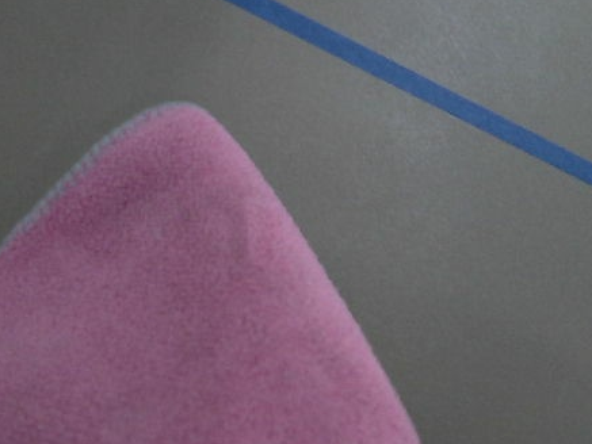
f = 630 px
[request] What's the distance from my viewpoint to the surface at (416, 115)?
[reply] That's 26.3 cm.
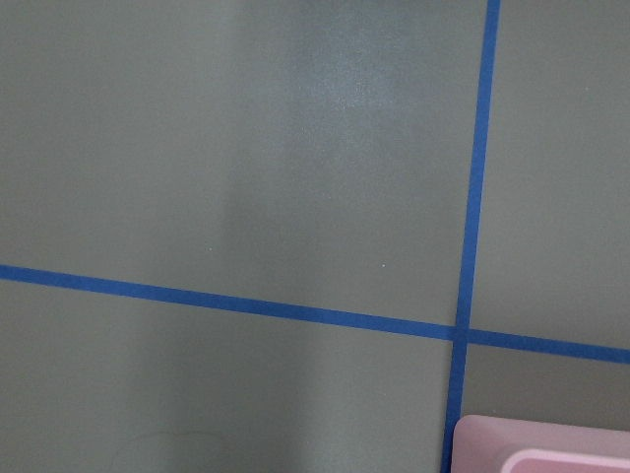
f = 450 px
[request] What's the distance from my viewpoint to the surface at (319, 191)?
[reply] That's 33.0 cm.
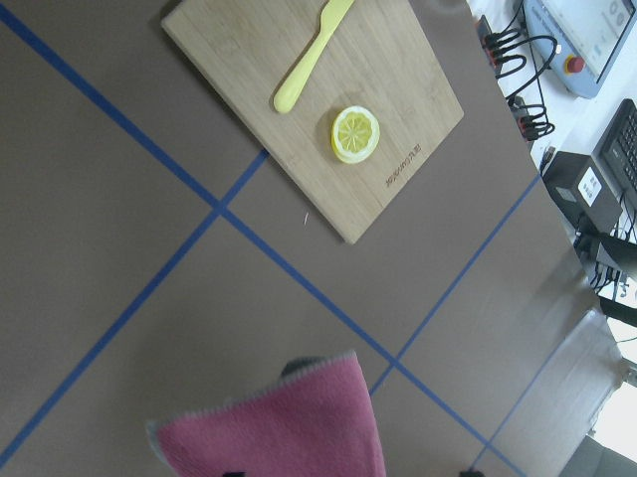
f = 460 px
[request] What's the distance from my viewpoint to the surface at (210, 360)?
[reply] That's 55.8 cm.
